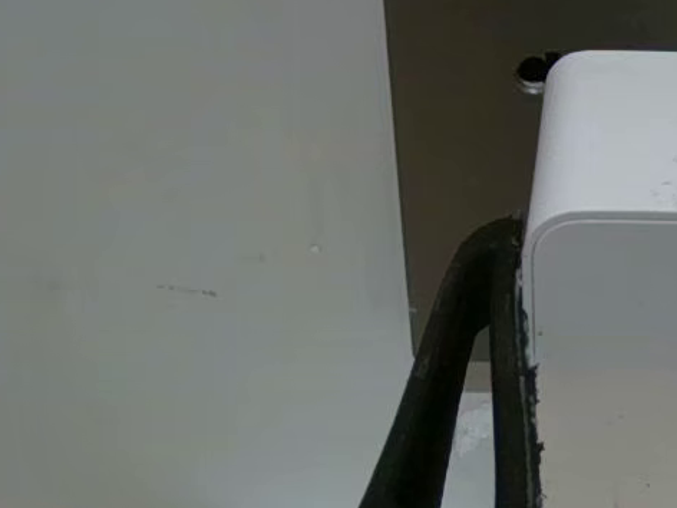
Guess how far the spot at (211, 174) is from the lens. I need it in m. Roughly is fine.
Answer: Looks like 0.19 m.
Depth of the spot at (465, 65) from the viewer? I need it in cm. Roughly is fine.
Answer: It's about 16 cm away.
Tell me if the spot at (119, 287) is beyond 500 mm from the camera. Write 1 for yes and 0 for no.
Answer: 0
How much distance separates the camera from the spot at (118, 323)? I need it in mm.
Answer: 221 mm.
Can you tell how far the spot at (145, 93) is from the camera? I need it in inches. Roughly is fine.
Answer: It's 7 in away.
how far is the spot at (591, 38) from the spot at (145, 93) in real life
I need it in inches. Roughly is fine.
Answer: Straight line: 3 in.
